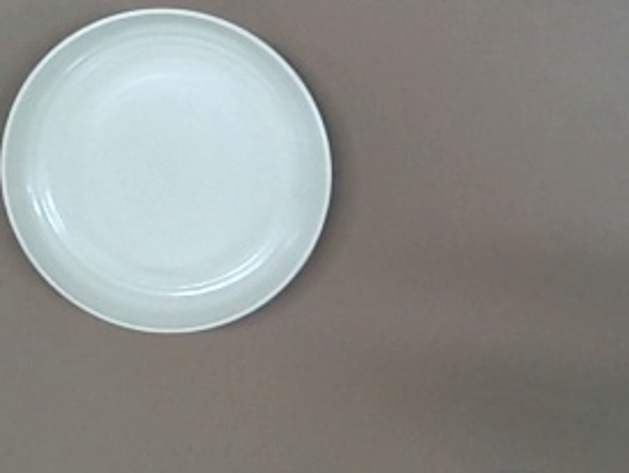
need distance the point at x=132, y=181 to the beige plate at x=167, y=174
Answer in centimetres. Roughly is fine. The distance is about 2 cm.
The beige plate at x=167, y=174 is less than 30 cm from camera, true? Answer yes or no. No.
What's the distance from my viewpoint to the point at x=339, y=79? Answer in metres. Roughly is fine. Around 0.55 m.
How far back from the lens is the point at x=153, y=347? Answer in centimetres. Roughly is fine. Close to 59 cm.
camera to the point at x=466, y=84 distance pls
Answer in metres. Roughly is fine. Depth: 0.55 m.
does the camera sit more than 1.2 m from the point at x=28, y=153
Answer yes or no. No.
